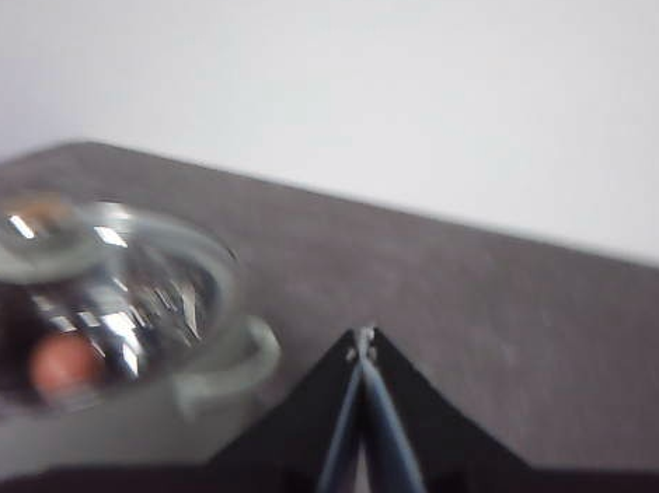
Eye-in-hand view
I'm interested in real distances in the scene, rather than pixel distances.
range point (42,355) to point (145,49):
66.1 centimeters
range point (554,41) to point (581,266):
26.3 centimeters
range point (436,245) to point (470,136):
14.9 centimeters
